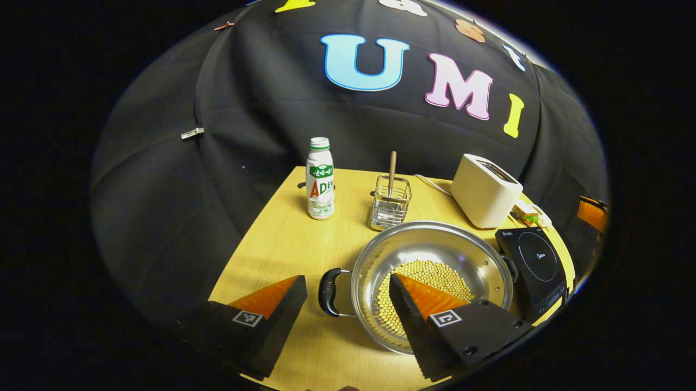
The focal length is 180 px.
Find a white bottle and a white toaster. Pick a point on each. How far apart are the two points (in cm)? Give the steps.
White bottle: pixel (319, 179), depth ≈ 33.6 cm
White toaster: pixel (483, 189), depth ≈ 37.5 cm
Offset across the image ≈ 41.7 cm
Depth offset = 37.5 − 33.6 = 3.9 cm
Distance = √(offset across the image² + depth offset²) = √(41.7² + 3.9²) = 41.9 cm
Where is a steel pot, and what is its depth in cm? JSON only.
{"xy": [435, 244], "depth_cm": 30.0}
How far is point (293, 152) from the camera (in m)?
0.641
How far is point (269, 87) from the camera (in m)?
0.453
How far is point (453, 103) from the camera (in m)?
0.541
